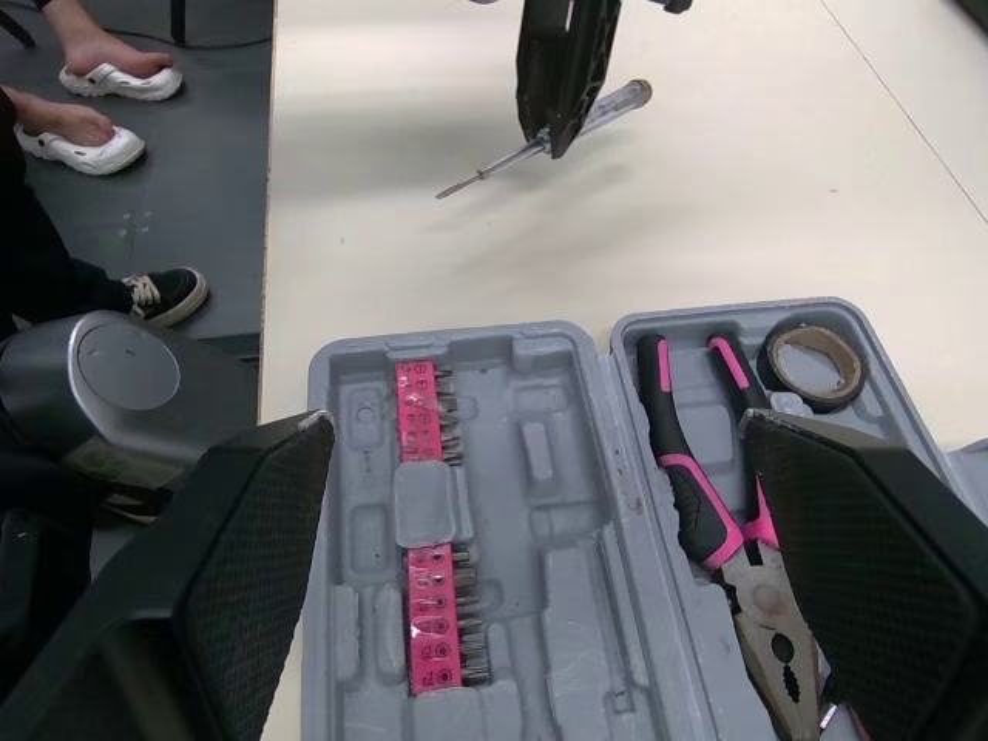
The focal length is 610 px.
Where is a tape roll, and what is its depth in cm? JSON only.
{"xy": [818, 338], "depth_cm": 26.9}
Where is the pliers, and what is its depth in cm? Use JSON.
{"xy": [743, 556], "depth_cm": 21.6}
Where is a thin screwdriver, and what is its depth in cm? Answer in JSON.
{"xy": [633, 96], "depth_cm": 33.2}
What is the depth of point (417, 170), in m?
0.332
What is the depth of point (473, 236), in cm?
30.8
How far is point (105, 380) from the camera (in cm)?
31.7
